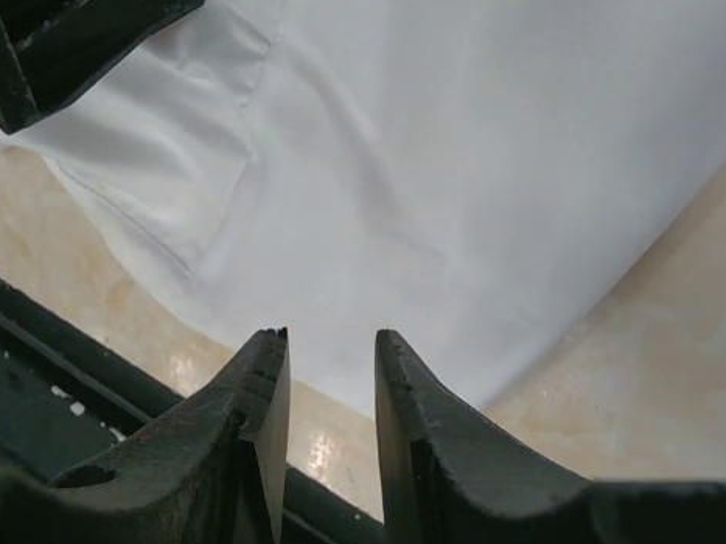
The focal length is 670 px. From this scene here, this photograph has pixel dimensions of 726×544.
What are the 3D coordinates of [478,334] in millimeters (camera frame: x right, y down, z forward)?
(36, 20, 214)

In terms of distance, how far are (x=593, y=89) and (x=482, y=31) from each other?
0.118ft

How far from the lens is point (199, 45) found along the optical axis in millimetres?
245

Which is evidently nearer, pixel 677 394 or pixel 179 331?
pixel 677 394

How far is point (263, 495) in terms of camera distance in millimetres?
105

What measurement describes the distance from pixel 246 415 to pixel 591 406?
13.5 cm

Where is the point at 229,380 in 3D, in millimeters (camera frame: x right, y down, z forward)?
(-22, 17, 109)

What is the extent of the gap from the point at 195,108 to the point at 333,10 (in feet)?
0.237

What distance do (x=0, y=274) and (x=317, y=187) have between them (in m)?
0.222

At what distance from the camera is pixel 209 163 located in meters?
0.258

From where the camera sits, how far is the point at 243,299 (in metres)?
0.262

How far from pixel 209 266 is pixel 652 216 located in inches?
6.51

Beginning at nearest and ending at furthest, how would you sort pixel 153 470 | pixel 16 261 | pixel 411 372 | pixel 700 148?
pixel 153 470
pixel 411 372
pixel 700 148
pixel 16 261

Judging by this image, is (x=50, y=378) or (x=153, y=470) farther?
(x=50, y=378)

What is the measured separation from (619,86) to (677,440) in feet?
0.321

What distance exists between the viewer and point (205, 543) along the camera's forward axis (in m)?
0.065

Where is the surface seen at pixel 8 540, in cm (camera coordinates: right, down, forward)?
(-1.8, 1.4, 3.4)

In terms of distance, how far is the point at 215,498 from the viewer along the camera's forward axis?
7.0 centimetres

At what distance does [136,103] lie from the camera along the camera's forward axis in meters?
0.267

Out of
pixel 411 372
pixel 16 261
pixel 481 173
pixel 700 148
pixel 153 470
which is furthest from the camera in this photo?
pixel 16 261

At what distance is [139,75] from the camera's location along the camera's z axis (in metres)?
0.260

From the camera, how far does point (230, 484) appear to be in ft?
0.256

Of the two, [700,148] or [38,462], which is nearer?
[700,148]
